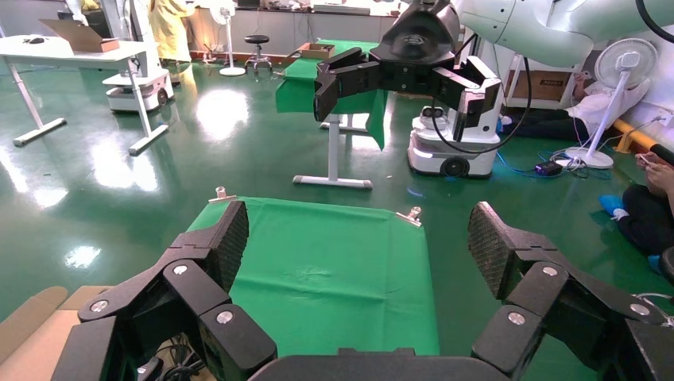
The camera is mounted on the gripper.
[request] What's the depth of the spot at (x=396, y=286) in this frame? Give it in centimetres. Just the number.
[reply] 72.1
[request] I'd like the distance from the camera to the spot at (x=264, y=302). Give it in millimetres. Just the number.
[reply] 676
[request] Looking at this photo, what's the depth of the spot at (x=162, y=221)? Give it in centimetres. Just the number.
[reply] 200.1
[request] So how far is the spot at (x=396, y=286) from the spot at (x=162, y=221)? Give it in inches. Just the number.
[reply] 67.5
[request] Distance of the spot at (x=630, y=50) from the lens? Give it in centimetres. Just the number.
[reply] 217.1
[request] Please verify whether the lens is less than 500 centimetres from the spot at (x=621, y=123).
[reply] Yes.
